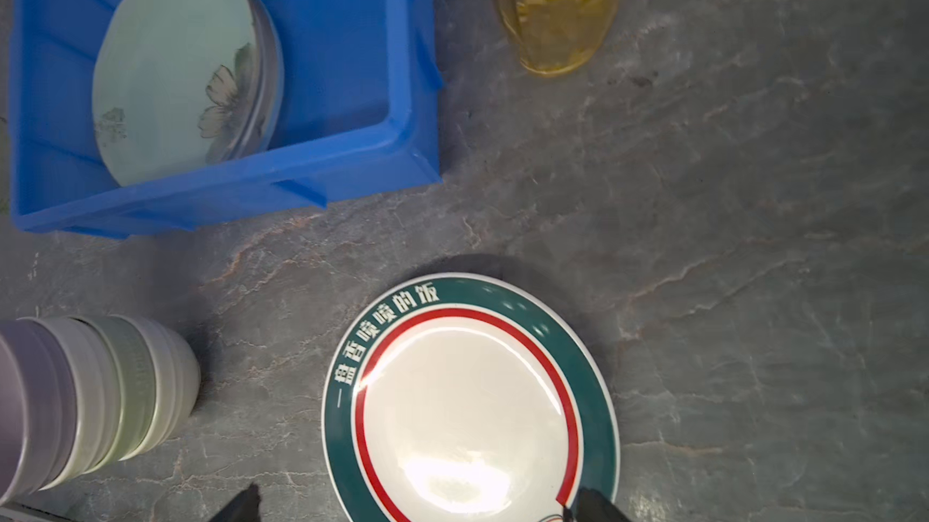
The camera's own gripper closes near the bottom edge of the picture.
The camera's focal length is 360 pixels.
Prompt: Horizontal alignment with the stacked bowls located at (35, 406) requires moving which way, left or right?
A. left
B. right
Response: A

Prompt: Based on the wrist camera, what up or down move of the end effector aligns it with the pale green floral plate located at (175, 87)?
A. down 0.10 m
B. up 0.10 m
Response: B

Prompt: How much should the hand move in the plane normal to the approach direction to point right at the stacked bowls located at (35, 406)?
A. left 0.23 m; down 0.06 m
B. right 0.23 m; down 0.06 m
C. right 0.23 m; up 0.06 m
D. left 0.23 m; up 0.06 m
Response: A

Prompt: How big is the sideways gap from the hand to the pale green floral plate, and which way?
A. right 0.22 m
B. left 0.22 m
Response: B

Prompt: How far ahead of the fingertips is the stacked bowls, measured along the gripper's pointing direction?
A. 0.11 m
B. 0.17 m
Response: A

